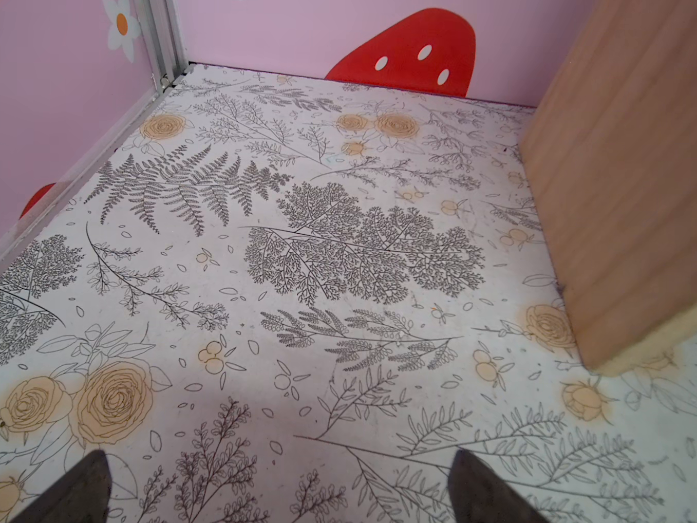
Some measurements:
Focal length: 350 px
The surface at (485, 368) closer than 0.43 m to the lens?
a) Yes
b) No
a
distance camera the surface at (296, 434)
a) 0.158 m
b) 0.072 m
a
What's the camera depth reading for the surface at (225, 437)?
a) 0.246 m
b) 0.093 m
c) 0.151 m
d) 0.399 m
c
